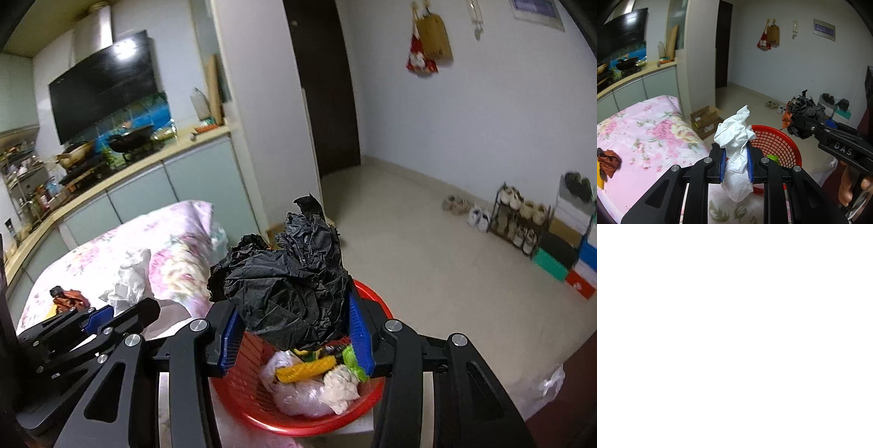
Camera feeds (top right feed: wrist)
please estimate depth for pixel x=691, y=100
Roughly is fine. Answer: 966 mm
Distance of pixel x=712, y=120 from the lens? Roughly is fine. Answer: 1081 mm
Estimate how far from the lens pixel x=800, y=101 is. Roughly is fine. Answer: 150 mm
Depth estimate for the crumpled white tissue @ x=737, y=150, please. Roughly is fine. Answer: 94 mm
